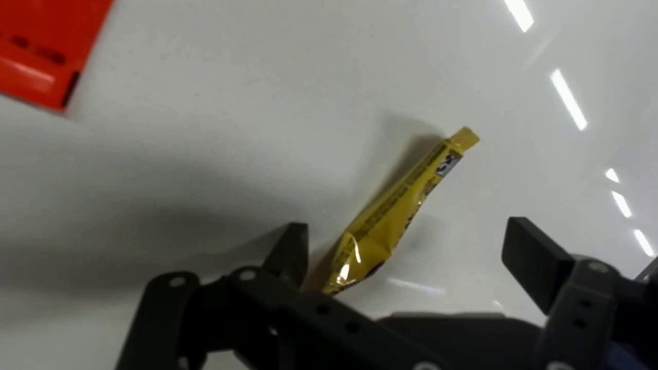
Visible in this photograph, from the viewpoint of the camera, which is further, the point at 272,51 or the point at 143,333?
the point at 272,51

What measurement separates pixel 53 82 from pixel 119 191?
0.115ft

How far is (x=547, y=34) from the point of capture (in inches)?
6.29

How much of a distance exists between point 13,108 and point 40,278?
0.182 feet

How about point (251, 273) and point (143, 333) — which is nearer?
point (143, 333)

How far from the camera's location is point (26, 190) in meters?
0.101

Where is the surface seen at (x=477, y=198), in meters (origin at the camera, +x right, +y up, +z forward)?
(0.079, -0.006, 0.205)

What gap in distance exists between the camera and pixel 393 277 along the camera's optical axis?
0.687 feet

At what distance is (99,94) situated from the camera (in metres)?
0.096

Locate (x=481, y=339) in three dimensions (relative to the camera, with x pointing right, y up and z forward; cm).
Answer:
(3.5, -3.6, 8.8)

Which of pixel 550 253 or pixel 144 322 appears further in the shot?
pixel 550 253

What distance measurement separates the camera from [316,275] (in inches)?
6.95

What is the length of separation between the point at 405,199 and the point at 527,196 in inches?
4.34

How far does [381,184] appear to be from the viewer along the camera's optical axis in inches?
6.41

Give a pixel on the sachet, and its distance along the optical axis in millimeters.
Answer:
(393,218), 165 millimeters

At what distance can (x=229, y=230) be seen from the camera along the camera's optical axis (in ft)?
0.456

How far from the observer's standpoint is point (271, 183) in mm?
136
